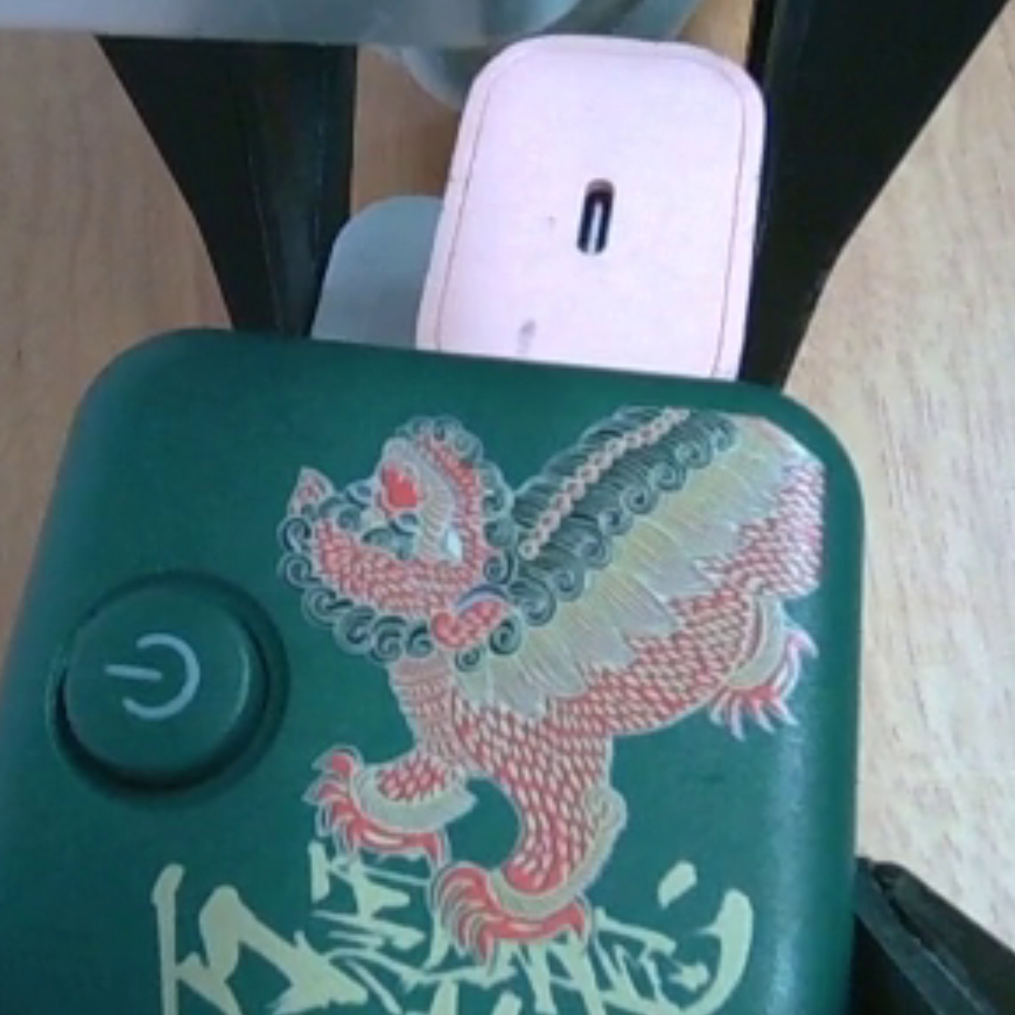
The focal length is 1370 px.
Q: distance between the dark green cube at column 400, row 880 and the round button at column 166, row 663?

19 mm

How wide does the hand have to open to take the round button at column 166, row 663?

13 mm

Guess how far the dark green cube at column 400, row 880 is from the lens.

81 mm

